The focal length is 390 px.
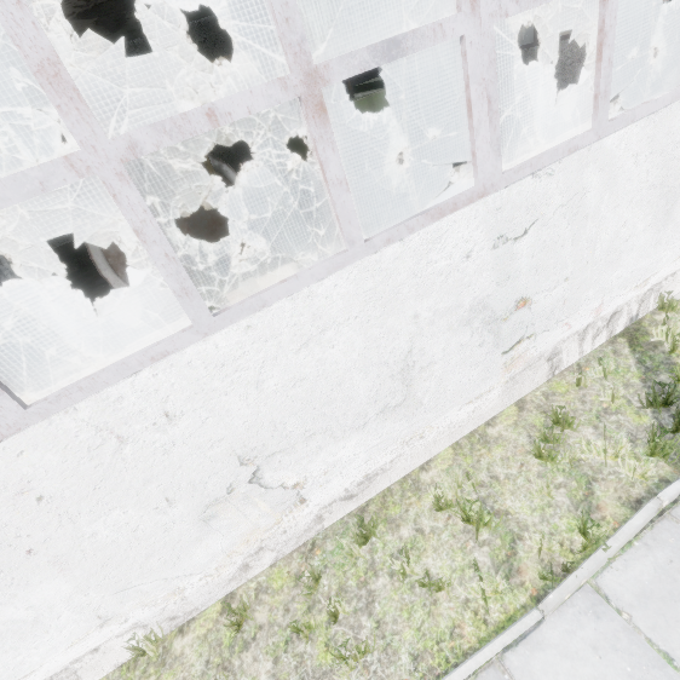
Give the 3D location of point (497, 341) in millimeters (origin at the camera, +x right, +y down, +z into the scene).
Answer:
(1747, 24, 4225)

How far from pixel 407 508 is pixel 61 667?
3.49 m

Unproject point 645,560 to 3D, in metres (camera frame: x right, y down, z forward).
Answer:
(2.58, 1.86, 3.17)

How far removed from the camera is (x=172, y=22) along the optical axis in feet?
49.8

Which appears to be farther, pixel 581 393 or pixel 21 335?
pixel 21 335

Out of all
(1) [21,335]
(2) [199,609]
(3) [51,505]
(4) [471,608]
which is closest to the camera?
(3) [51,505]

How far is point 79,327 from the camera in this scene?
38.5ft

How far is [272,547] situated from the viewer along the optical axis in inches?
160

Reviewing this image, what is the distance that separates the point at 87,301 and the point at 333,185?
13781mm

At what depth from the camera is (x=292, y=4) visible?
2.25 m

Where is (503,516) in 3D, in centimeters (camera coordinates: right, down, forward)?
(165, 177, 381)

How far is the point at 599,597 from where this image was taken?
3.03 meters

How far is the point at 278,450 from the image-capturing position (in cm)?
354

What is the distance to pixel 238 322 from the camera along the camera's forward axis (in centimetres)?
287

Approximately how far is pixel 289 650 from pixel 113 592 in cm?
164

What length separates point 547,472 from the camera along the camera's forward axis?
148 inches

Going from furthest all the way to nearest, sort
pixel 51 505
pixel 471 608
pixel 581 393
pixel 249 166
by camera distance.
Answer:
pixel 249 166 → pixel 581 393 → pixel 471 608 → pixel 51 505

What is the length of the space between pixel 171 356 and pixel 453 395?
2928mm

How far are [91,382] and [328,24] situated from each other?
8.30m

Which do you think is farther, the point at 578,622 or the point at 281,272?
the point at 281,272

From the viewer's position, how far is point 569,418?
4.22 metres

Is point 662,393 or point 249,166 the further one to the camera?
point 249,166

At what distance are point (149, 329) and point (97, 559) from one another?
7663mm
